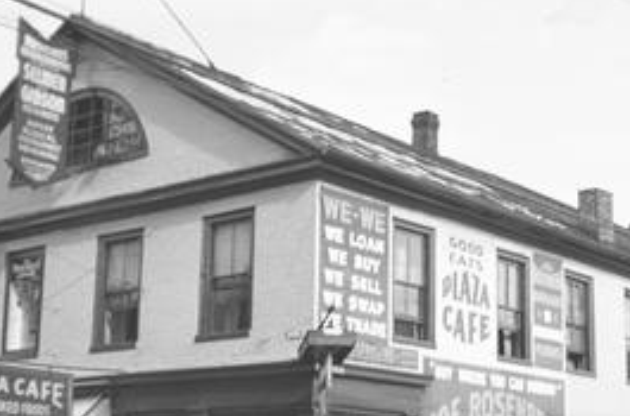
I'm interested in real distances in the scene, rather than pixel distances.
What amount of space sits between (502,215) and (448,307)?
5.46 feet

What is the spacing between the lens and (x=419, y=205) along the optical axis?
1550 cm

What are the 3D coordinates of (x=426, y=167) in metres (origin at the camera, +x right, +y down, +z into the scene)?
(1.60, -0.58, 16.90)

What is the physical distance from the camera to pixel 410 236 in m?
15.5

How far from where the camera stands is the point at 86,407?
1522 cm

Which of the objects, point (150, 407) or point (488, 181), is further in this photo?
point (488, 181)

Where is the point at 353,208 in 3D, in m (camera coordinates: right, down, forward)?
(0.48, 0.00, 14.72)

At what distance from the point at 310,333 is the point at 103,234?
3.85m

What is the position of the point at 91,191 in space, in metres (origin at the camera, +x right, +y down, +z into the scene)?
(-2.94, -0.20, 16.04)

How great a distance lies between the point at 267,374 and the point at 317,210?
2068mm

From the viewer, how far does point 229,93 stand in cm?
1506

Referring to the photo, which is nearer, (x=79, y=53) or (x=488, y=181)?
(x=79, y=53)

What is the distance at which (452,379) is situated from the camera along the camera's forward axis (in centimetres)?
1567

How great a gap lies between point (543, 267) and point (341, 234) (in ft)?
14.0

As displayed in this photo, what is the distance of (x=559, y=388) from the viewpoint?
57.0 ft

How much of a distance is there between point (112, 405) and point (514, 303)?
5863mm

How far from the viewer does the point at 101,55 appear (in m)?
15.4

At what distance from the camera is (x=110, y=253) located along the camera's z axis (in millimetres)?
16143

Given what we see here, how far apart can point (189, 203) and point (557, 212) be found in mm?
6320

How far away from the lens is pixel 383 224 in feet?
49.5
